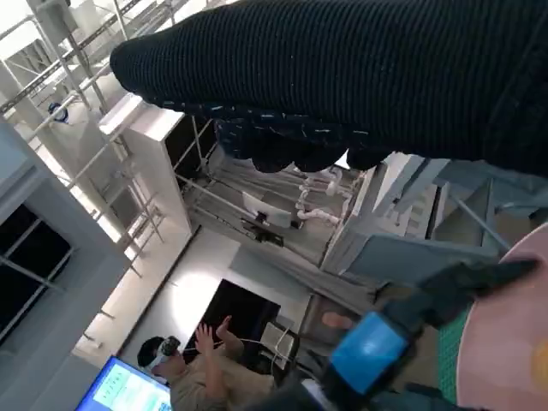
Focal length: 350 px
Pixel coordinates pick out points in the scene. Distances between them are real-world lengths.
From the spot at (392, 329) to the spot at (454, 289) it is 49mm.
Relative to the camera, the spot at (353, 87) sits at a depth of 91mm.
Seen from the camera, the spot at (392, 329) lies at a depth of 201mm.
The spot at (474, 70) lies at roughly 78mm from the camera.
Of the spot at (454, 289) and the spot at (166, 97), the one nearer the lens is the spot at (166, 97).
